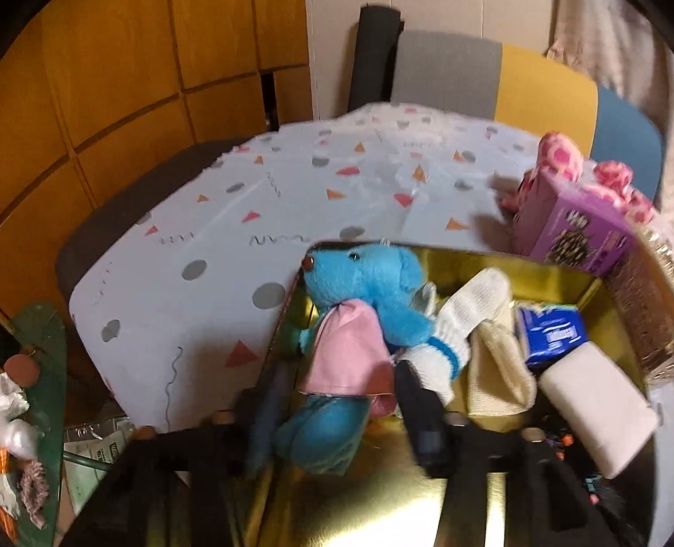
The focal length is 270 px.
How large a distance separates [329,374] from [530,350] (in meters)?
0.146

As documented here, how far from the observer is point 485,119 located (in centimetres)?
71.5

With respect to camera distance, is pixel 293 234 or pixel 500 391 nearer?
pixel 500 391

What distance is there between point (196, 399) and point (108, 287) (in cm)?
22.7

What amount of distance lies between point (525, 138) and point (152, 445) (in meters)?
0.837

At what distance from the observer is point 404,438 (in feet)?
0.481

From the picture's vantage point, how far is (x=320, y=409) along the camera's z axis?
0.428 feet

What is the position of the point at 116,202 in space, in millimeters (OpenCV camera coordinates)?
(-506, -176, 460)

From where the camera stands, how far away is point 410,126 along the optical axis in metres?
0.535

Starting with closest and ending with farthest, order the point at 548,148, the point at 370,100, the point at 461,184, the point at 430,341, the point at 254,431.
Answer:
1. the point at 254,431
2. the point at 430,341
3. the point at 548,148
4. the point at 461,184
5. the point at 370,100

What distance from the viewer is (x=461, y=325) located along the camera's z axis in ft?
0.570

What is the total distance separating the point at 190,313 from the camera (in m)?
0.228

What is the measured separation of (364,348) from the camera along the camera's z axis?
0.141 m

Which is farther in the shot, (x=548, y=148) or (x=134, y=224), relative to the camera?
(x=134, y=224)

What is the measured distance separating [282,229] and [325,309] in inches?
6.69

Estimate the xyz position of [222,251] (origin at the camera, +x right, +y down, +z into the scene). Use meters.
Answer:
(-0.129, -0.026, 0.290)

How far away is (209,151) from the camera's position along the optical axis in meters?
0.567

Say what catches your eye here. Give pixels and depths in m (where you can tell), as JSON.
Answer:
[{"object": "white roll", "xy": [598, 410]}, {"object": "cream cloth", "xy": [496, 375], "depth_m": 0.153}, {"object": "gold tin", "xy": [363, 517], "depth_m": 0.111}, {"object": "white sock", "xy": [447, 353], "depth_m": 0.138}, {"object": "blue packet", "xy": [553, 335], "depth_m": 0.158}, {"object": "purple box", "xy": [571, 233]}]
